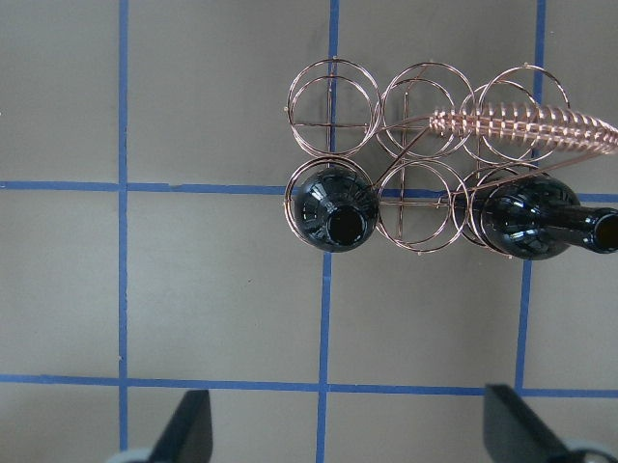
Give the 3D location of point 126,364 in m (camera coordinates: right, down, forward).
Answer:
(-0.225, 0.163, 0.549)

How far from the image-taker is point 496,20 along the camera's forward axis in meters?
0.514

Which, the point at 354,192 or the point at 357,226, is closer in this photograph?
the point at 357,226

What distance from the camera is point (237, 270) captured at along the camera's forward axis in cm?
53.9

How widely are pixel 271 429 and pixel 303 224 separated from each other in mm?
319

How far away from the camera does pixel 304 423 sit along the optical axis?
55.4 cm

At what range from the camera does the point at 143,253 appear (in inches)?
21.19

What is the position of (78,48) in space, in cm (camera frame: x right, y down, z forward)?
(-26.9, -21.3, 51.9)

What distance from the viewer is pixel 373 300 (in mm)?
540

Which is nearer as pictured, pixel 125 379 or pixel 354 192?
pixel 354 192

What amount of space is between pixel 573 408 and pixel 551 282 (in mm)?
161

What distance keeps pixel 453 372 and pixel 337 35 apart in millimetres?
424

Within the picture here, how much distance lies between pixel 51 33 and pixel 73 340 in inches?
14.40

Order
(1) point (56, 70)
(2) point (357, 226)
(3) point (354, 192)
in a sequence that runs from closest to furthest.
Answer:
(2) point (357, 226), (3) point (354, 192), (1) point (56, 70)

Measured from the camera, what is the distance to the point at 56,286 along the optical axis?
54.2 centimetres

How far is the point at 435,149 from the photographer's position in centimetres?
52.7

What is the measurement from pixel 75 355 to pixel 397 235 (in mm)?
417

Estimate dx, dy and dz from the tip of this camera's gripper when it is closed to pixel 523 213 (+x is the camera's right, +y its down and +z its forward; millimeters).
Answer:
(161, -72, 203)

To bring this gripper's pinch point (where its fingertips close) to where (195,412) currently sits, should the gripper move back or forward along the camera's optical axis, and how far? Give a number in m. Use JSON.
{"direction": "back", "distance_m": 0.032}

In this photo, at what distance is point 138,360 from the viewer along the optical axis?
0.549 metres

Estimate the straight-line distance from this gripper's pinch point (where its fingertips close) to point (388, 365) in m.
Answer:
0.409

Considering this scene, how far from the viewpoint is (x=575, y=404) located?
0.549 metres

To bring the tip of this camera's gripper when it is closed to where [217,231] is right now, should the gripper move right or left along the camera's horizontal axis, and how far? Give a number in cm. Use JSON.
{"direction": "left", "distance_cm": 12.3}

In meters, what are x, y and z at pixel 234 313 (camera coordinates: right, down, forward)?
(-0.093, 0.100, 0.543)

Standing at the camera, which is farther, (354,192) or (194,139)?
(194,139)

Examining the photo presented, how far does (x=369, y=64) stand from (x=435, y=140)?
117 millimetres

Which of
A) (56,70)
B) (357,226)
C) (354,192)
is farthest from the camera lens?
(56,70)
